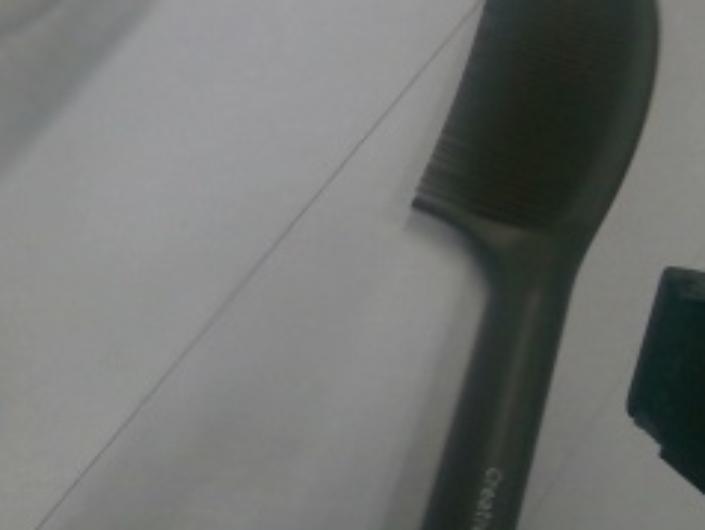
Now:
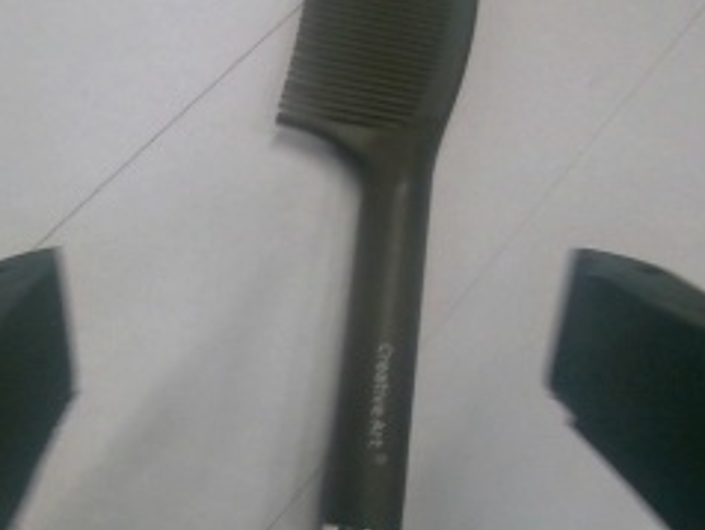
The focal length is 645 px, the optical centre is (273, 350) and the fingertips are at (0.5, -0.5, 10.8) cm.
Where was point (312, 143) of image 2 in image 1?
[447, 233]
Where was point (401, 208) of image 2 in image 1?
[530, 322]
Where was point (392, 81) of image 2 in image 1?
[540, 179]
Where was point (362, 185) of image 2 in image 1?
[493, 288]
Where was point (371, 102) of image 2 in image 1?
[515, 198]
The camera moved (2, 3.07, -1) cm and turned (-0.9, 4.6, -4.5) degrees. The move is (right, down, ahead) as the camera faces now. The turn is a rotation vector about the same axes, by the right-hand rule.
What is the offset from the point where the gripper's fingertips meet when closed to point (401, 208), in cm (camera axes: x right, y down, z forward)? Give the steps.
Same point in image 1: (530, 322)
Lens distortion: small
Without the rotation = (530, 322) rotated by (0.9, -4.6, 4.5) degrees = (474, 330)
Parallax in y = 330 - 208 = 122 px
Pixels from centre = 330 - 350 = -20 px
Depth = (focal length · move down - pixels from centre · move ahead) / parallax = (645 · 3.07 - (-20) · (-1)) / 122 = (1980.15 - 20) / 122 = 1960.15 / 122 = 16.1 cm
Right of the camera = (x - centre x) · depth / focal length = (401 - 273) · 16.1 / 645 = 3.2 cm
Down from the camera = (y - centre y) · depth / focal length = (208 - 350) · 16.1 / 645 = -3.5 cm
From the fingertips = (right, down, depth) - fingertips = (3.2, -3.5, 16.1) - (0.5, -0.5, 10.8) = (2.7, -3.0, 5.3) cm
Between the fingers? no
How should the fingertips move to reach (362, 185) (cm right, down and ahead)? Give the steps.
Same point in image 1: (493, 288)
Lens distortion: small
Without the rotation = (493, 288) rotated by (0.9, -4.6, 4.5) degrees = (441, 294)
Parallax in y = 294 - 185 = 109 px
Pixels from centre = 294 - 350 = -56 px
Depth = (focal length · move down - pixels from centre · move ahead) / parallax = (645 · 3.07 - (-56) · (-1)) / 109 = (1980.15 - 56) / 109 = 1924.15 / 109 = 17.7 cm
Right of the camera = (x - centre x) · depth / focal length = (362 - 273) · 17.7 / 645 = 2.4 cm
Down from the camera = (y - centre y) · depth / focal length = (185 - 350) · 17.7 / 645 = -4.5 cm
From the fingertips = (right, down, depth) - fingertips = (2.4, -4.5, 17.7) - (0.5, -0.5, 10.8) = (1.9, -4.0, 6.9) cm
Between the fingers? no
